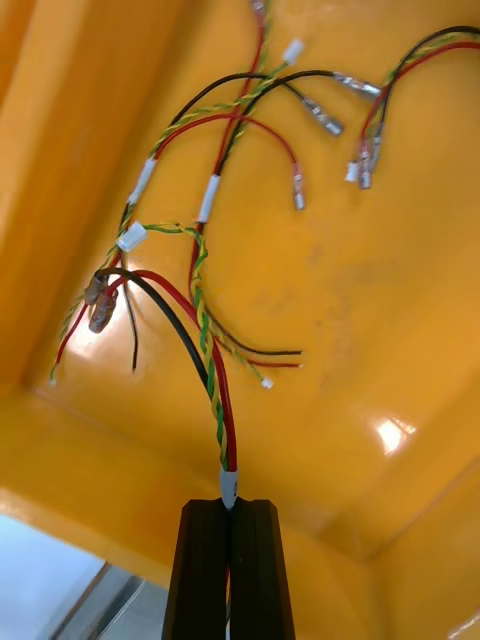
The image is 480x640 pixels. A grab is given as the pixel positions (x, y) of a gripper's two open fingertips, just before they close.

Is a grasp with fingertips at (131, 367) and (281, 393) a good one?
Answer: Yes

